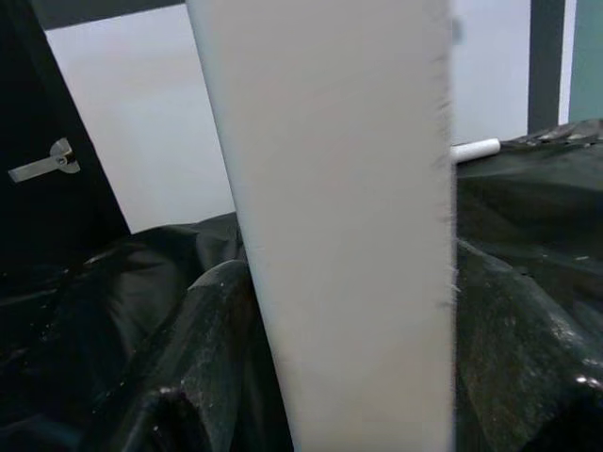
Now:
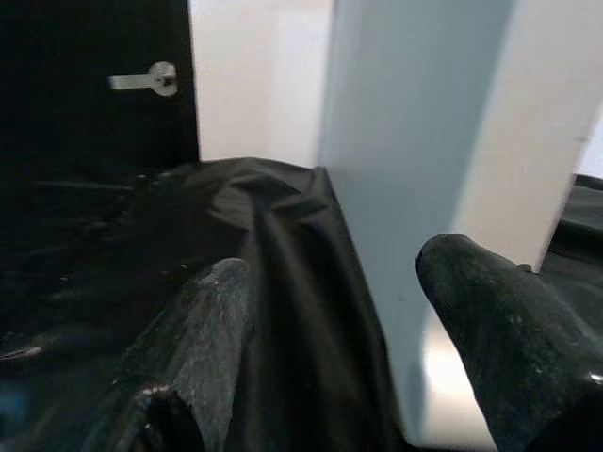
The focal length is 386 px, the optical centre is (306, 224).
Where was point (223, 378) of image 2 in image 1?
on the gripper
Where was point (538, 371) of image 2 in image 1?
on the gripper
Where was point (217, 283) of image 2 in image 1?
on the gripper
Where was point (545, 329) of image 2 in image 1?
on the gripper
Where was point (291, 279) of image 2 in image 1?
hidden
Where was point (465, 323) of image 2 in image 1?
on the gripper
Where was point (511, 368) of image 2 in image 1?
on the gripper
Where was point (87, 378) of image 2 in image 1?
out of view
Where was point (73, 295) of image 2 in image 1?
out of view
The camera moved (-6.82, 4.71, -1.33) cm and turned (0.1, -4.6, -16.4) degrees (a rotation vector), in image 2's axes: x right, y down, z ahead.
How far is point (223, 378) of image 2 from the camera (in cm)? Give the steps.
Same point in image 1: it moves with the camera, so can't triangulate
Estimated depth ~ 7.5 cm
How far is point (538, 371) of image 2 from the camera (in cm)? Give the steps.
Same point in image 1: it moves with the camera, so can't triangulate
Estimated depth ~ 6.0 cm
